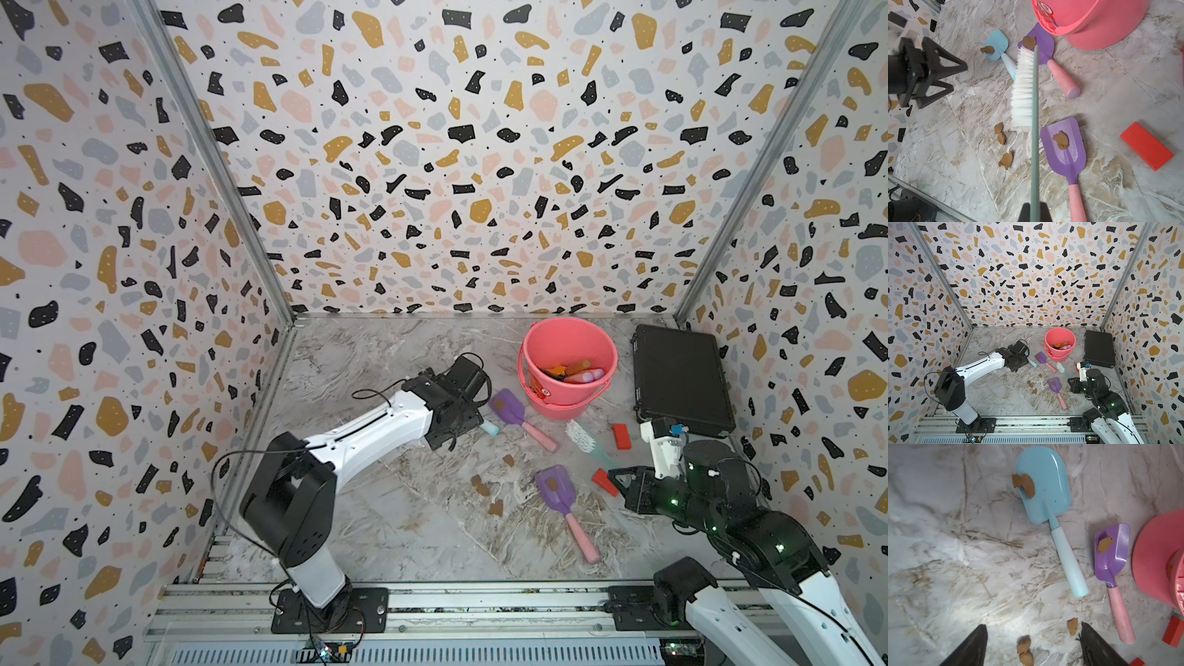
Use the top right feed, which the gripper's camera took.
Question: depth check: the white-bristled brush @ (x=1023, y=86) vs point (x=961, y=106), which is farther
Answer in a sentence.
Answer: The farther one is point (x=961, y=106).

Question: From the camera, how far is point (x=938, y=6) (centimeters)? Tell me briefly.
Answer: 79.8 cm or so.

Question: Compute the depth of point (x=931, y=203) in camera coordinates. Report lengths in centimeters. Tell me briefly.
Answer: Roughly 44.4 cm from the viewpoint.

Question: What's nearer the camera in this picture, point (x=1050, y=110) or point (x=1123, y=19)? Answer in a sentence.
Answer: Point (x=1123, y=19) is closer.

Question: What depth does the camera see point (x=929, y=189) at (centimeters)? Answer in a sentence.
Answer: That's 46.4 cm.

